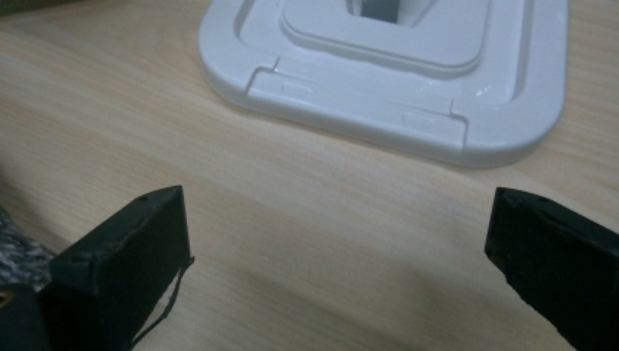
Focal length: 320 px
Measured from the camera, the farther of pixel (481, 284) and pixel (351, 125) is pixel (351, 125).
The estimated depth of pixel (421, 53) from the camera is 146 mm.
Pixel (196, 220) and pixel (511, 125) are 133 mm apart.
